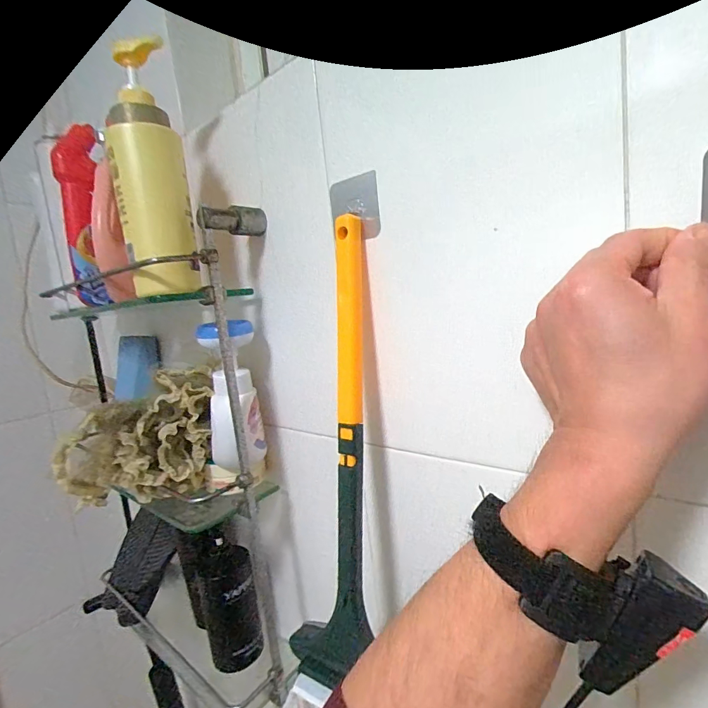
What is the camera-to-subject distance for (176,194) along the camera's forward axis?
0.433 metres

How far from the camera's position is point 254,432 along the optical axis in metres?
0.495

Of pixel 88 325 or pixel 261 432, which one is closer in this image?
pixel 261 432

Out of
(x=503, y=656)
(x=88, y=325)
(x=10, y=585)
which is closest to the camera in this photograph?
(x=503, y=656)

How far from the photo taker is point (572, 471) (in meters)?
0.198

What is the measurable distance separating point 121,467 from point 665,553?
556mm

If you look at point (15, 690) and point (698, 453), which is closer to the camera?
point (698, 453)

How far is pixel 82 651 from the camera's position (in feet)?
3.072

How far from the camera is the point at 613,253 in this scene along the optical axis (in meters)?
0.220

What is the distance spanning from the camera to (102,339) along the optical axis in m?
0.746

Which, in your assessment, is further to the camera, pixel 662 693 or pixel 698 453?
pixel 662 693

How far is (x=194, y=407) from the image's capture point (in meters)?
0.481

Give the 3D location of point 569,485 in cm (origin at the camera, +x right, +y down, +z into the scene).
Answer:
(10.4, 6.4, 19.7)

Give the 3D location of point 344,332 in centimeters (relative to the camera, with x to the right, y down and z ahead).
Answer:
(-1.0, -2.0, 37.9)

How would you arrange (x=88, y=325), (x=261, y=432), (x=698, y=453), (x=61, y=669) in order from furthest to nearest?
(x=61, y=669) → (x=88, y=325) → (x=261, y=432) → (x=698, y=453)

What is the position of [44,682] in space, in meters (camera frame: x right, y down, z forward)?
(-0.682, 0.721, 0.892)

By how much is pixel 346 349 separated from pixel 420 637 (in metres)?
0.232

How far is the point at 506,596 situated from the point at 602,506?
0.063 metres

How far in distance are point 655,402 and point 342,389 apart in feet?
0.788

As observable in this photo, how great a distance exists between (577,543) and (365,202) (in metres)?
0.311

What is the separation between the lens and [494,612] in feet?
0.649

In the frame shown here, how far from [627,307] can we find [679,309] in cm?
2.2

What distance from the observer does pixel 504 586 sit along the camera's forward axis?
20.0 cm
